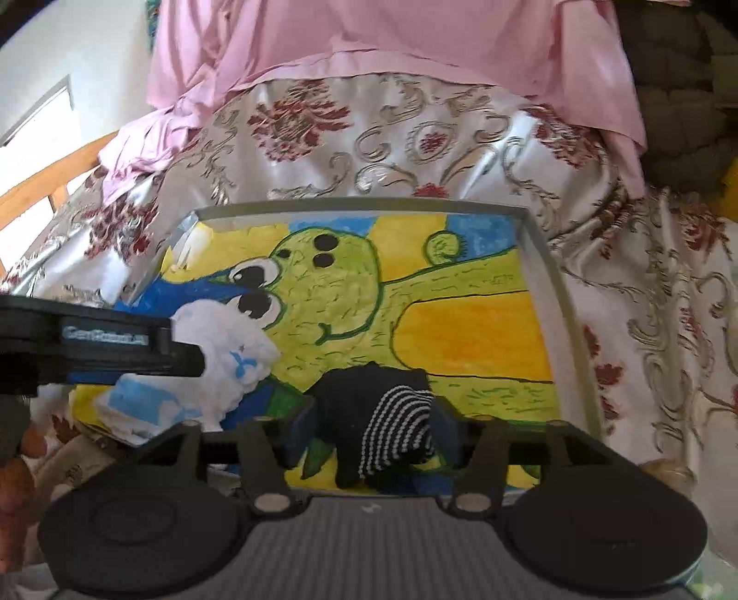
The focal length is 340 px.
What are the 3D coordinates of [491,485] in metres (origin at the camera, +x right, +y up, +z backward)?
(0.024, -0.033, -0.061)

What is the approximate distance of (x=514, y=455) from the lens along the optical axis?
3.19 inches

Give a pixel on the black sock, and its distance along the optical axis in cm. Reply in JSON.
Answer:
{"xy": [369, 415], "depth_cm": 18.4}

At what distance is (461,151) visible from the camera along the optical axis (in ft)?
1.080

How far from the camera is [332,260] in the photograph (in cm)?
29.9

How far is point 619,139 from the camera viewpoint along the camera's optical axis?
34.3 cm

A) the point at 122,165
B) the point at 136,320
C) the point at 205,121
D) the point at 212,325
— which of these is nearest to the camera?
the point at 136,320

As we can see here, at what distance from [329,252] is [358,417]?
16.9cm

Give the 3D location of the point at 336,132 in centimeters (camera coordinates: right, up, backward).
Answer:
(-4.5, 23.5, -37.9)

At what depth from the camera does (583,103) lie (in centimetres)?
35.8

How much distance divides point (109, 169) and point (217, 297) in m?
0.419

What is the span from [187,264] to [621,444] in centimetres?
39.6

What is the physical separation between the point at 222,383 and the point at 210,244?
0.626 feet

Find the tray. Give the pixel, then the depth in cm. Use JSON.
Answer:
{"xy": [544, 258], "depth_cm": 25.5}

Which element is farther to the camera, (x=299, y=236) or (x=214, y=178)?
(x=214, y=178)

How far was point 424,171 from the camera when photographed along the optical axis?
336 millimetres

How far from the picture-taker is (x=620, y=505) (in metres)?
0.045

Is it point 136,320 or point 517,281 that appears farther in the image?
point 517,281

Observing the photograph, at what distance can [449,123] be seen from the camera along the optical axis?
354 mm
